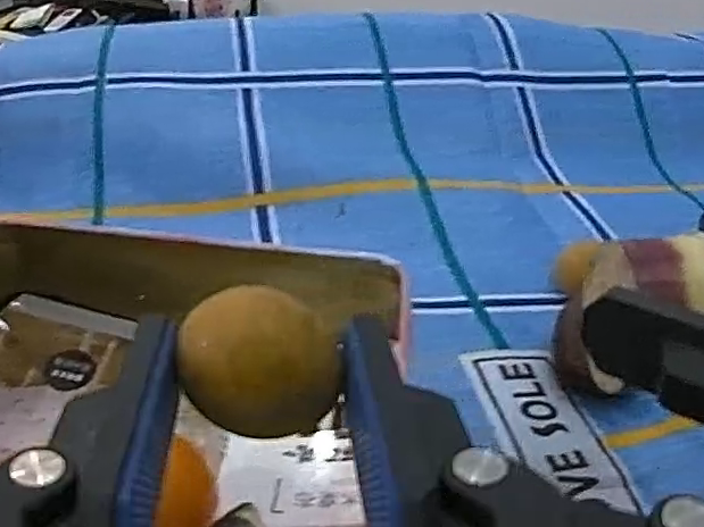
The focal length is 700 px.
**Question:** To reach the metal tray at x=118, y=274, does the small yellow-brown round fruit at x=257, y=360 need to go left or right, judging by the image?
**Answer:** left

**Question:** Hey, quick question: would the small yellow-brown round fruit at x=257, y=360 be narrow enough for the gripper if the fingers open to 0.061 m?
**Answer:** Yes.

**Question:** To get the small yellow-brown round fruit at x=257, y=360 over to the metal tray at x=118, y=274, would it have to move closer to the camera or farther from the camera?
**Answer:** farther

